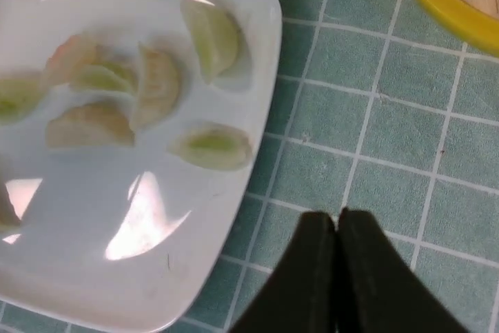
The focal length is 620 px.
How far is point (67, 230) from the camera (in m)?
0.400
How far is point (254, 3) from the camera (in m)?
0.404
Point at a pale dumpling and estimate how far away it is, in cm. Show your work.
Pixel: (91, 125)
Edges: (47, 126), (128, 124)
Size in pixels = √((128 − 47)² + (126 − 124)²) = 81 px
Physical size ≈ 5.3 cm
Depth = focal length × physical size / size in pixels = 620 × 5.3 / 81 = 40.6 cm
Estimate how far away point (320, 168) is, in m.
0.378
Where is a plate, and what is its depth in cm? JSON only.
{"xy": [103, 263], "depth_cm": 38.7}
